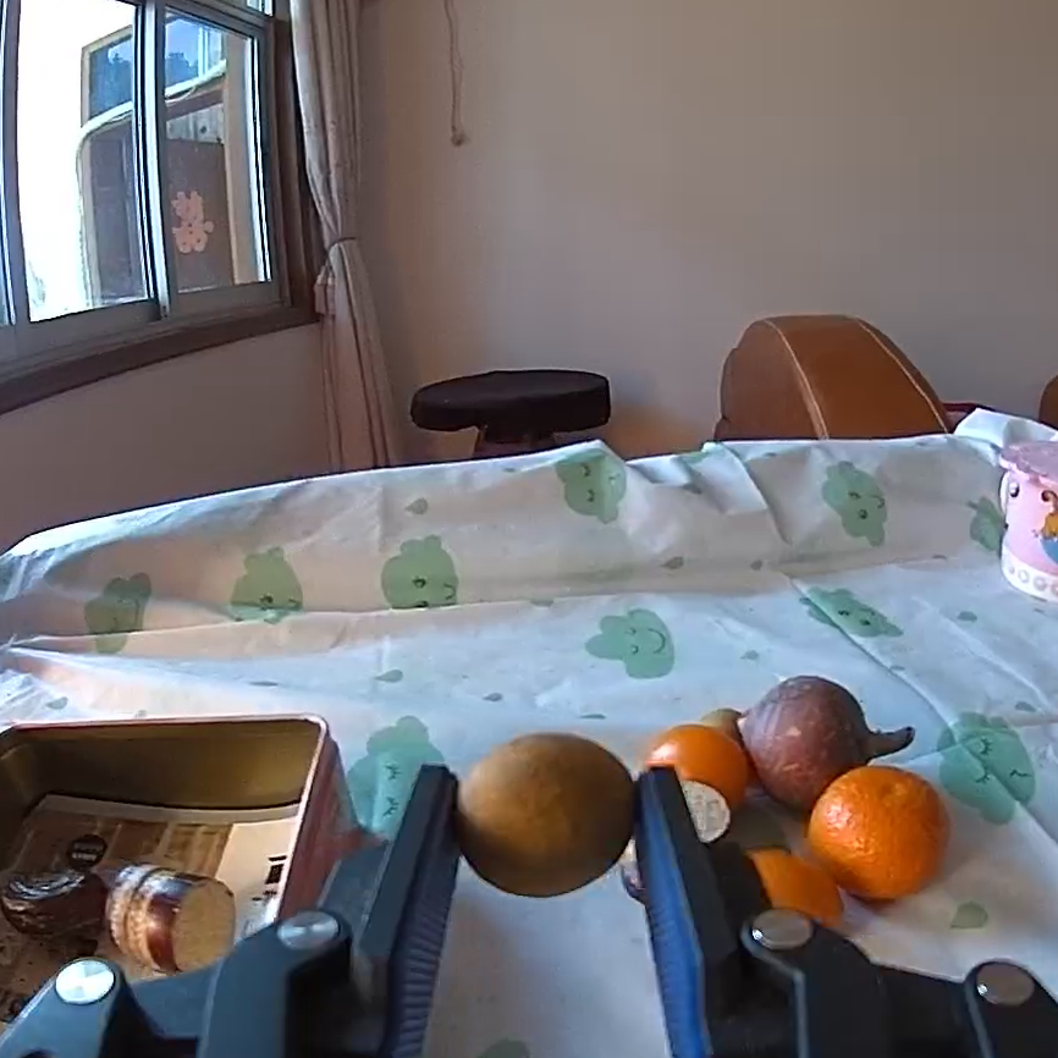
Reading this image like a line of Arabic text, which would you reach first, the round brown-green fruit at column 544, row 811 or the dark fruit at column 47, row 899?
the round brown-green fruit

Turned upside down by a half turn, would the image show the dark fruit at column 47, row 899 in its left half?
no

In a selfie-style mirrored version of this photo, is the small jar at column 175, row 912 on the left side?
no

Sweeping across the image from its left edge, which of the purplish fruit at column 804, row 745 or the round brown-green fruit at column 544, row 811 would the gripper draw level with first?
the round brown-green fruit

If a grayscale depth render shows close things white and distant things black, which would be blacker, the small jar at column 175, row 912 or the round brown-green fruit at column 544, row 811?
the small jar

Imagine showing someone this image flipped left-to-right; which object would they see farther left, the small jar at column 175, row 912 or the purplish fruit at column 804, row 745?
the purplish fruit

